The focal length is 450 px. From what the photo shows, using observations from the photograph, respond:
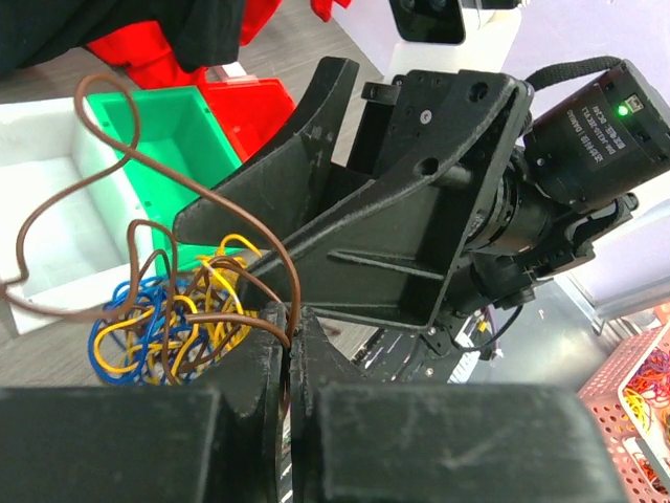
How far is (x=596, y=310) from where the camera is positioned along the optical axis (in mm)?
877

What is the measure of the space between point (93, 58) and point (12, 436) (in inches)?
23.95

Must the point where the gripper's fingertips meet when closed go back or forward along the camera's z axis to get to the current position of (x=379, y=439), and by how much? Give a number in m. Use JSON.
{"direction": "back", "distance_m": 0.116}

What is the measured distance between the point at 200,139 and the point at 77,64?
180mm

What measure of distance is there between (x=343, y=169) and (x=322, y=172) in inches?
0.43

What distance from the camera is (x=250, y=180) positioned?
20.5 centimetres

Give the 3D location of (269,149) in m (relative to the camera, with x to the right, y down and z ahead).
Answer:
(-0.031, -0.048, 0.212)

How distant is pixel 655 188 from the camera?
12.14 inches

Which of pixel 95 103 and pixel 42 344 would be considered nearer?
pixel 42 344

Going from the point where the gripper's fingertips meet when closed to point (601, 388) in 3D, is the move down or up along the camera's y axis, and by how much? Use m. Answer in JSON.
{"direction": "down", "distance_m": 0.181}

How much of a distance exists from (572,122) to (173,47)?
32.6cm

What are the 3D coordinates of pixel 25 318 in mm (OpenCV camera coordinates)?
(-241, 52, 329)

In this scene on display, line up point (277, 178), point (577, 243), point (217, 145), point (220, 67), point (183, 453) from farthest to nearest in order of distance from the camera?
1. point (220, 67)
2. point (217, 145)
3. point (577, 243)
4. point (277, 178)
5. point (183, 453)

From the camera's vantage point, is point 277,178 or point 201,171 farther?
point 201,171

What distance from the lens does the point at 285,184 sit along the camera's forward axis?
0.218 meters

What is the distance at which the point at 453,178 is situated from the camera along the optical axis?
0.170 m

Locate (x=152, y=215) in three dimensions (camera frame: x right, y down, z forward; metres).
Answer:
(-0.162, -0.032, 0.386)

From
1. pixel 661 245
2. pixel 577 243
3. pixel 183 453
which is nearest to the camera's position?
pixel 183 453

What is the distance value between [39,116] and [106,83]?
15.9 centimetres

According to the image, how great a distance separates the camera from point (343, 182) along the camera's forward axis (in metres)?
0.224

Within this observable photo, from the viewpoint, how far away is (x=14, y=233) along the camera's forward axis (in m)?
0.383

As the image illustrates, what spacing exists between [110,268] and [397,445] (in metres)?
0.443

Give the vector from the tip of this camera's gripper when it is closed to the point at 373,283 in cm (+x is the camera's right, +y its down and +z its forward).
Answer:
(3.1, -0.6, 2.9)

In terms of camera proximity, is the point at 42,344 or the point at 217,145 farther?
the point at 217,145

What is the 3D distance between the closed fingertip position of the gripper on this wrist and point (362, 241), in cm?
3.9

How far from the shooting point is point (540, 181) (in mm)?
241

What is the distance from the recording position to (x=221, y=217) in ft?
0.661
